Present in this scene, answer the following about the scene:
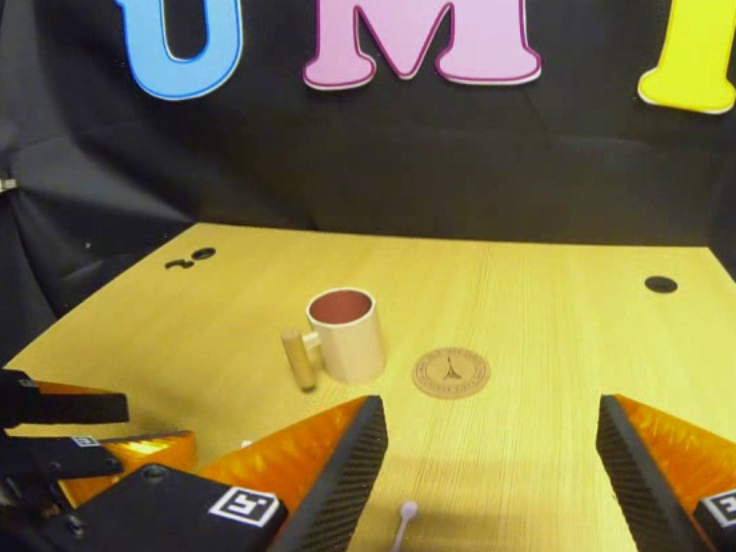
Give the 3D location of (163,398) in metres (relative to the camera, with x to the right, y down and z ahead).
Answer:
(-0.276, 0.185, 0.498)

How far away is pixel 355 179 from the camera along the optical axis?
2.379ft

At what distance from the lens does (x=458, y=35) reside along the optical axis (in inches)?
19.71

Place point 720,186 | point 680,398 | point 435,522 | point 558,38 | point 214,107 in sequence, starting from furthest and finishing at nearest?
point 214,107 → point 720,186 → point 558,38 → point 680,398 → point 435,522

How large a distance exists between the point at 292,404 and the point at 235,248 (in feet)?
1.570

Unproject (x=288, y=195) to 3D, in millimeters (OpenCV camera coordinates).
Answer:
(-157, -169, 805)

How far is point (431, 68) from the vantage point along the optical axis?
1.797 feet

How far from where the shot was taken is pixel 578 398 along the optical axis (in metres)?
0.401

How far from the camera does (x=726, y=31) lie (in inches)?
13.81

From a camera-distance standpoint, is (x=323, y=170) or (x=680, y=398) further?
(x=323, y=170)

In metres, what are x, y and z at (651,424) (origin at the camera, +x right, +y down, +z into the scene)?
(0.084, 0.058, 0.107)

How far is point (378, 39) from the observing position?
532 millimetres

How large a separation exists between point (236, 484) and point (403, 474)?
0.308m

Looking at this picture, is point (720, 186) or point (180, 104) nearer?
point (720, 186)

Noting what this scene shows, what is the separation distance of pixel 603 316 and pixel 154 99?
897 millimetres

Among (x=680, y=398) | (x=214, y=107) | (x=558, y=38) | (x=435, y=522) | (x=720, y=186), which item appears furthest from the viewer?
(x=214, y=107)

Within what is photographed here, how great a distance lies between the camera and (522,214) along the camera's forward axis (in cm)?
68.2

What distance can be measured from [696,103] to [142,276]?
106.2 centimetres

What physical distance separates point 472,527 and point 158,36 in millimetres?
896

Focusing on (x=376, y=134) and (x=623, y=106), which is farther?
(x=376, y=134)

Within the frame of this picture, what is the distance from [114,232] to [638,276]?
45.68 inches

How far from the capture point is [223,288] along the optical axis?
722mm

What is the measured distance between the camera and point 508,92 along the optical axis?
1.778ft
